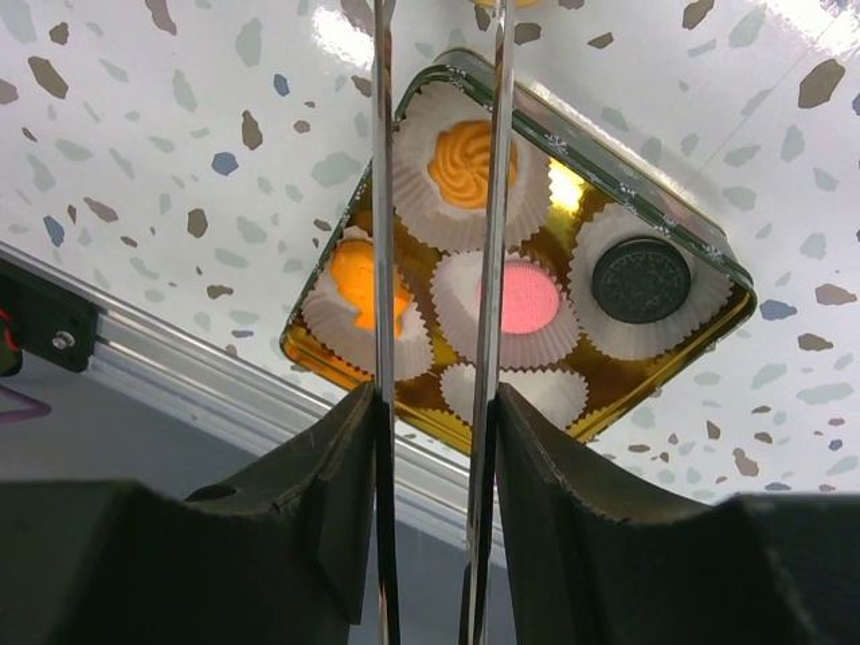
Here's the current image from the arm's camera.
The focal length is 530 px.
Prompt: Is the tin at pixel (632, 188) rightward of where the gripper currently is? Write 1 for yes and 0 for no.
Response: 1

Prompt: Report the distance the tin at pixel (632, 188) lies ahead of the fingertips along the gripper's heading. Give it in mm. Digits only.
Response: 99

